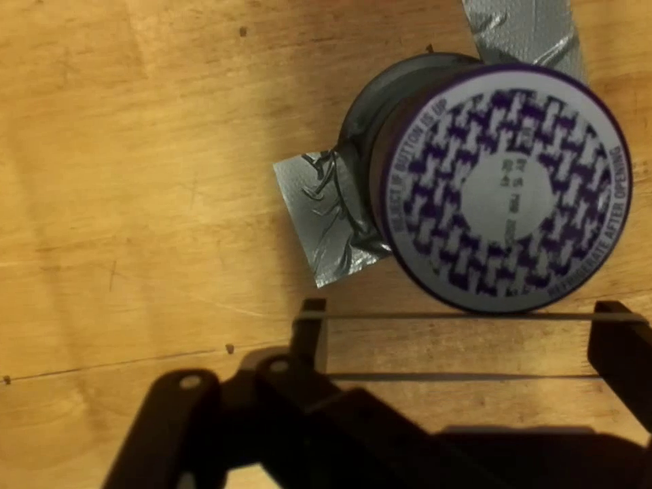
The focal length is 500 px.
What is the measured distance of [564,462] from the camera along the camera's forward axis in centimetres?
8.4

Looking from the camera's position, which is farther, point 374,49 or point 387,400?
point 387,400

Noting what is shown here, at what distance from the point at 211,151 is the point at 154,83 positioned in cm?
4.3

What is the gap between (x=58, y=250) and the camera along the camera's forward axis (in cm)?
28.6

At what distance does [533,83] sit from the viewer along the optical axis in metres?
0.119

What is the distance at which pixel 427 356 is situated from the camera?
0.285 meters

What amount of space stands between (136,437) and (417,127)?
0.092 m

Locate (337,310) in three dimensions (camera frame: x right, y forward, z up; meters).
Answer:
(0.007, 0.283, -0.037)

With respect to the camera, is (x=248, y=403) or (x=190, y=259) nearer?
(x=248, y=403)

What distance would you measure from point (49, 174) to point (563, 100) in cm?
25.7

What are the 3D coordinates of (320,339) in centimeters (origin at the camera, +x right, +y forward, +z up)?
(-0.1, 13.6, -2.6)

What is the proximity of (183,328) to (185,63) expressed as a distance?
143mm

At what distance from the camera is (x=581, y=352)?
27.5 cm

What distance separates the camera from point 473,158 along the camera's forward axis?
0.126 m

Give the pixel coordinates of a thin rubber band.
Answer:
[390, 316]

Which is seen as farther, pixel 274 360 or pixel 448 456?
pixel 274 360

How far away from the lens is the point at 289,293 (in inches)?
11.06

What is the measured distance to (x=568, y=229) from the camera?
12.8cm
